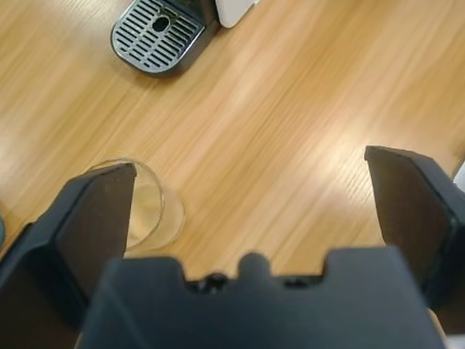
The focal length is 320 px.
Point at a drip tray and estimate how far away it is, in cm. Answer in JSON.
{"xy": [153, 35], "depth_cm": 33.0}
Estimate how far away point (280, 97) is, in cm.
33.8
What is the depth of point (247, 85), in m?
0.34
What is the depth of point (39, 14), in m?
0.37
